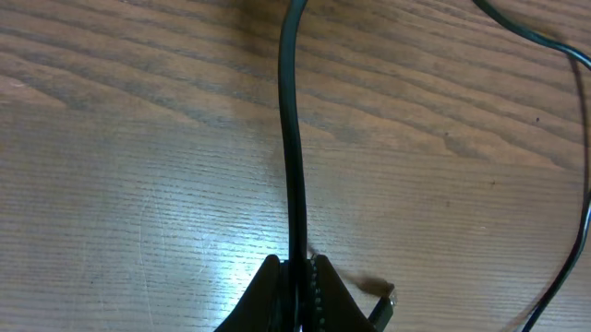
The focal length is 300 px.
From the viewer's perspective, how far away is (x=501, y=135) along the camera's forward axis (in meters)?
0.22

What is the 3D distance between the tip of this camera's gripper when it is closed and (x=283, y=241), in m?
0.12

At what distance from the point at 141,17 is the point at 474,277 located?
299 mm

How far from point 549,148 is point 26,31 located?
0.35m

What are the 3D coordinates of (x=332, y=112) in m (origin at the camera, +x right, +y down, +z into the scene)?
(0.023, -0.035, 0.195)

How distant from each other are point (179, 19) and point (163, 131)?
0.07 meters

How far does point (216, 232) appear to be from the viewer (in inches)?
7.91

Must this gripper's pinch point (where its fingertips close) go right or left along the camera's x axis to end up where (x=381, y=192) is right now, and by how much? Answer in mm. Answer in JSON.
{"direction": "right", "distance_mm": 60}

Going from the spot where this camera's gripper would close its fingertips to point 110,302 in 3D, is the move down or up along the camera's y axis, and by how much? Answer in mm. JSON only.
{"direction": "down", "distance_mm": 59}

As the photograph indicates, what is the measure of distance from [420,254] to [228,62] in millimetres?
194

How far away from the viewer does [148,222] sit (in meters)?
0.19

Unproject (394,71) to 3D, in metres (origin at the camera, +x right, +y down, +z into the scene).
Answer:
(0.063, -0.062, 0.195)

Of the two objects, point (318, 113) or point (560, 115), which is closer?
point (318, 113)

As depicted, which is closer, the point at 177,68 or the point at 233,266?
the point at 177,68

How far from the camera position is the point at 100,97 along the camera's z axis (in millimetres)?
172

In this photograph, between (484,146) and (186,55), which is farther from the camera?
(484,146)

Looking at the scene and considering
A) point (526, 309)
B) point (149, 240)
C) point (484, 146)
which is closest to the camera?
point (149, 240)

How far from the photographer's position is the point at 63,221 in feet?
0.61

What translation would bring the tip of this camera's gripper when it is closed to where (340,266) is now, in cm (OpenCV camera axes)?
(3.2, 4.1, 12.6)

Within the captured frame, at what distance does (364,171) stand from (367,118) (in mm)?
36

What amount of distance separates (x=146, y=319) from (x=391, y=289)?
0.592 feet

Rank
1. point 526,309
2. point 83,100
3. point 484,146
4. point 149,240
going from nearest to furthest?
point 83,100 < point 149,240 < point 484,146 < point 526,309

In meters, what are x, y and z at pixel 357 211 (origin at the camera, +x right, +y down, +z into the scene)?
(0.043, 0.032, 0.213)

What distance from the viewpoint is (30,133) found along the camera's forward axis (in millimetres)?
171

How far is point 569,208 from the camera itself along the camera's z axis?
24.1 cm

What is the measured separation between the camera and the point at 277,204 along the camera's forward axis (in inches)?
7.99

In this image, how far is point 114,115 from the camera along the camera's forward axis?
17.6cm
